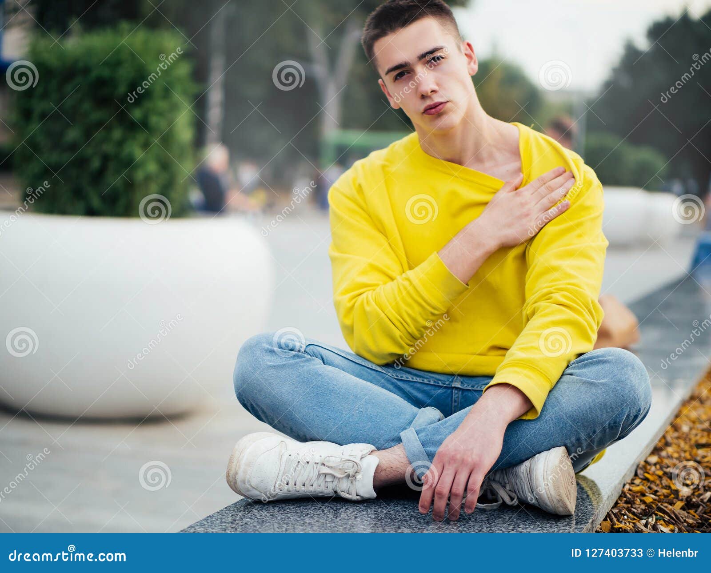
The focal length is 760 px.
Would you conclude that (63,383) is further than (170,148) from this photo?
No

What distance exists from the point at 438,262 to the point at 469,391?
0.48 meters

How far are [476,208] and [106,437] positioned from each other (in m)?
2.50

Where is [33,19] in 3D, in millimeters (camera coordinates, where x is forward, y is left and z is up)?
(9312, 3964, 3295)

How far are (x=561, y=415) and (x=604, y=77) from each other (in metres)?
32.6

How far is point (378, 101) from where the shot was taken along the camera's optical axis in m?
32.8

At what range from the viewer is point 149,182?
484 centimetres

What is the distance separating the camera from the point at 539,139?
8.26 feet

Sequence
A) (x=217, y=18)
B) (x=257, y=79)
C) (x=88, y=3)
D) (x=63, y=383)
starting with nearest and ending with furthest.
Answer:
(x=63, y=383) → (x=88, y=3) → (x=217, y=18) → (x=257, y=79)

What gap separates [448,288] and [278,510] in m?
0.82

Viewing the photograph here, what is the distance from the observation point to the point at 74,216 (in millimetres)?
4727

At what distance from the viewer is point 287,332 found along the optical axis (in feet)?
8.08

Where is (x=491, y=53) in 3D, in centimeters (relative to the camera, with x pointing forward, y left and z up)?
(2619, -472, 807)

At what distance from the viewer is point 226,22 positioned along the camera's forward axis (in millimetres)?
25250

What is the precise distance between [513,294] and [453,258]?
0.30 metres

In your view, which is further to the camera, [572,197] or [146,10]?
[146,10]

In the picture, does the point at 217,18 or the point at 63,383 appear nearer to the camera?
the point at 63,383

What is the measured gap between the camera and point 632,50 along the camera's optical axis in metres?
32.4

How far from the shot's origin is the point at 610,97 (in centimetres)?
3284

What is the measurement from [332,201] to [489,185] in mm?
552

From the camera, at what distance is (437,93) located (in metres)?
2.42

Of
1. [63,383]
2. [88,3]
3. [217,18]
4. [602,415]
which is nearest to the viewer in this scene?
[602,415]

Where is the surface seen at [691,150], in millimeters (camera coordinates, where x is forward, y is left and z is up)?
(30594, -13616, 5498)
